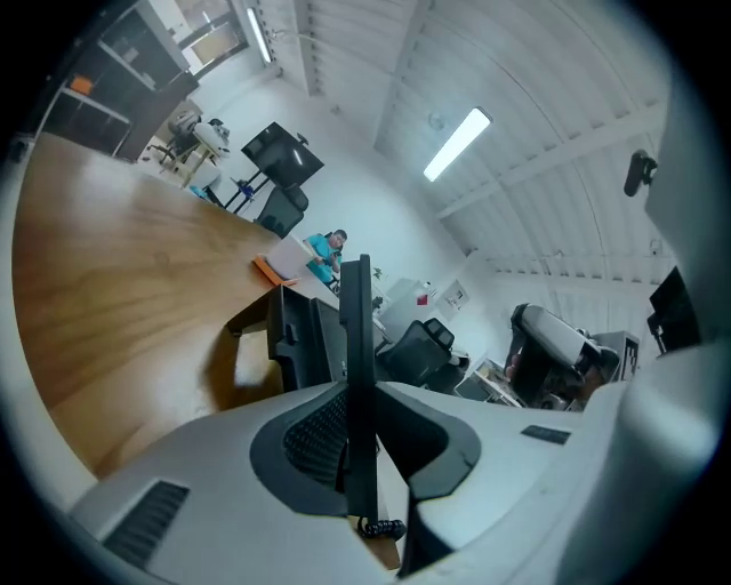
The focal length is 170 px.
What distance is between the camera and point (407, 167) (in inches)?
104.42

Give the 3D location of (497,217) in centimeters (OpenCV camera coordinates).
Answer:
(191.8, -103.9, 205.5)

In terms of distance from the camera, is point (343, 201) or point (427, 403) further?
point (343, 201)

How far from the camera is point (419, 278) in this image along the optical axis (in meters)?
3.166

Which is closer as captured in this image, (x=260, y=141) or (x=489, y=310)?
(x=260, y=141)

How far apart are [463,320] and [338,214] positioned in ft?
10.420

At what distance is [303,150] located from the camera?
7.999 feet

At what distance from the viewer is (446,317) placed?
3177mm

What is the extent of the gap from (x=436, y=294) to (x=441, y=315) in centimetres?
43.7

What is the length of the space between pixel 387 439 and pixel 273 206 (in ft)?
7.283

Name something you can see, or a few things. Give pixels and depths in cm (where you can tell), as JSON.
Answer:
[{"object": "coiled cord", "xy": [383, 527]}, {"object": "handset", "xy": [359, 367], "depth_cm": 10.4}]

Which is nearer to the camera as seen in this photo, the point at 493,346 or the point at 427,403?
the point at 427,403

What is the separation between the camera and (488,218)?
2.224m

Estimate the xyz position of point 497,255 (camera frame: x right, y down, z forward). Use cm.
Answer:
(234.6, -59.5, 261.7)

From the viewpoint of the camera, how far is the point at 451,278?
3.199 meters

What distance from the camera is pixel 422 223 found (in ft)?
10.046

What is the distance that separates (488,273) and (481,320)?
1008 millimetres

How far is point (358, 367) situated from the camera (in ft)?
0.341
